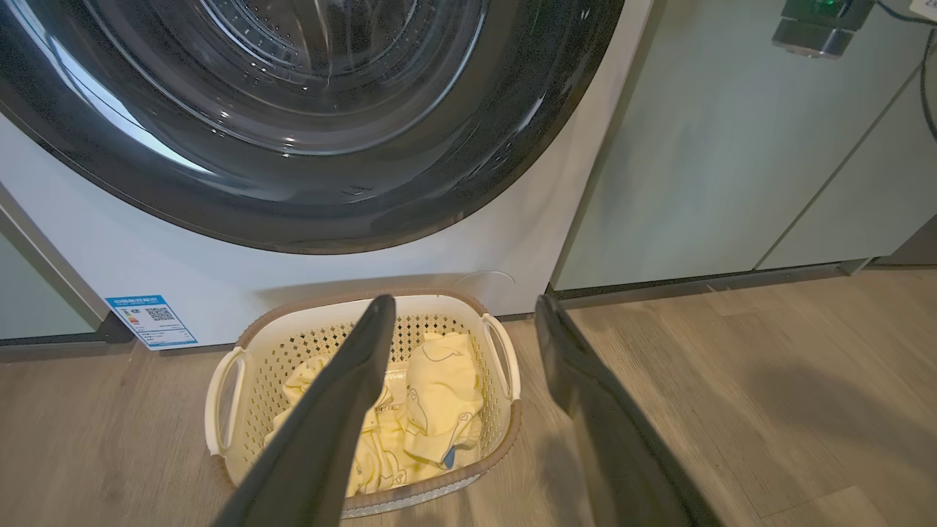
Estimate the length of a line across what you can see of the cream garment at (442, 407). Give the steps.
Physical size ≈ 14.6 cm
Edges: (439, 464), (448, 334)
Size in the image = √((448 - 439)² + (464 - 334)²) = 130 px
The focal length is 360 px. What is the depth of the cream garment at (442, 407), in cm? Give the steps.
Depth = focal length · physical size / size in the image = 360 · 14.6 / 130 = 40.4 cm
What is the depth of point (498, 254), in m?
0.50
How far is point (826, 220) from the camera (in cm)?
61.1
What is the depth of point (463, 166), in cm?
34.5
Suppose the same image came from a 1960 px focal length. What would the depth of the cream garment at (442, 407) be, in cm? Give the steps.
Depth = focal length · physical size / size in the image = 1960 · 14.6 / 130 = 220.1 cm
